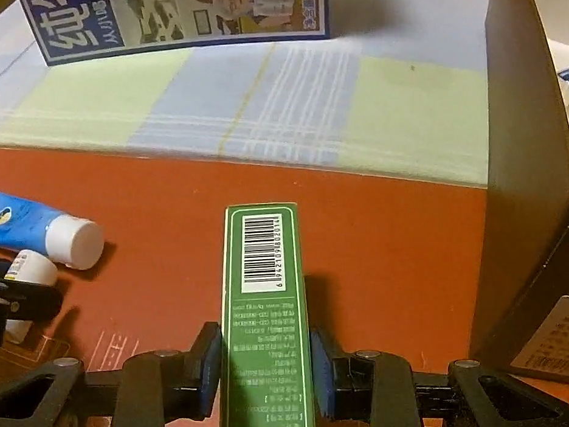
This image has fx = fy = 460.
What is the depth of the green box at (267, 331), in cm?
13.1
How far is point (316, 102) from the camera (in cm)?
31.7
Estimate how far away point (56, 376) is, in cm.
8.1
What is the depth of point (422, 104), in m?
0.307
